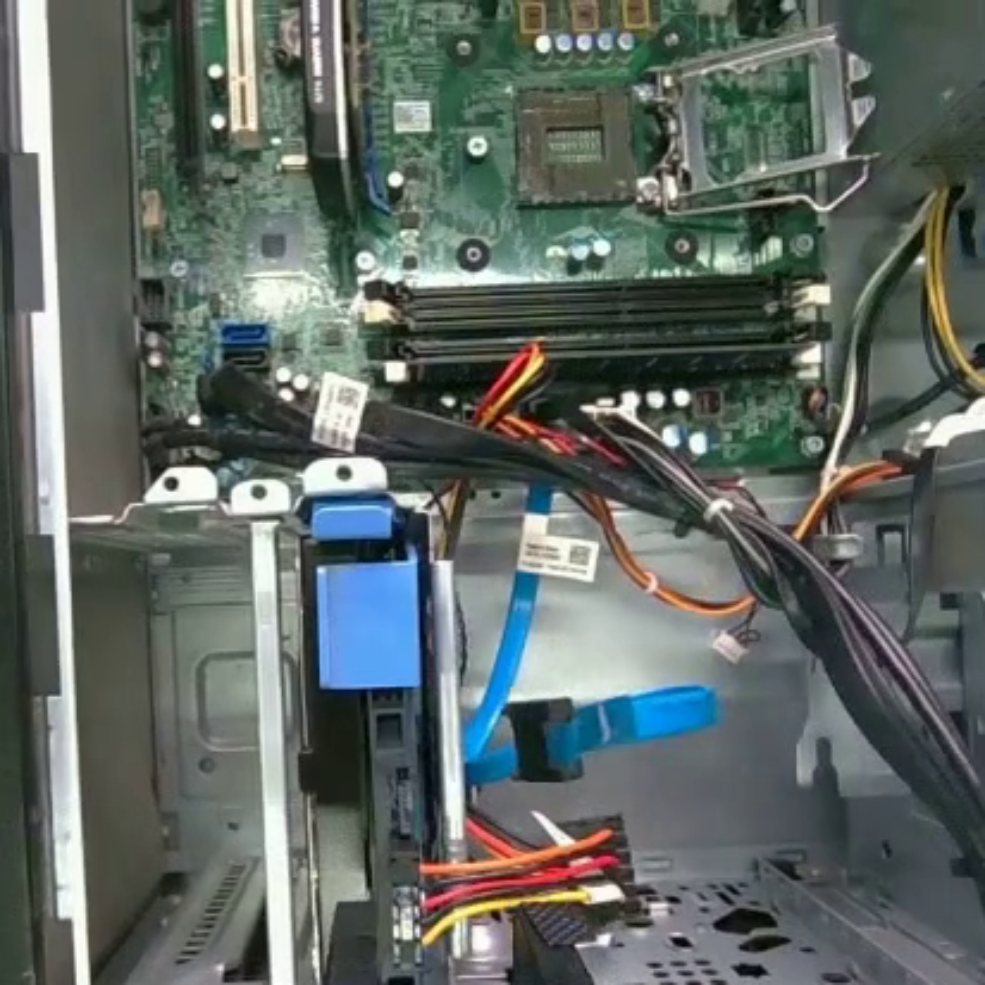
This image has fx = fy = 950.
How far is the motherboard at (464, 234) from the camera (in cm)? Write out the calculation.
True span ≈ 24.3 cm
Edge pixels: (137, 234), (819, 234)
Span in the image = 819 − 137 = 682 px
Distance = focal length × true span / span in the image = 950 × 24.3 / 682 = 33.8 cm
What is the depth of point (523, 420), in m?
0.292
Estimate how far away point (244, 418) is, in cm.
28.3
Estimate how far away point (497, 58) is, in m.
0.337
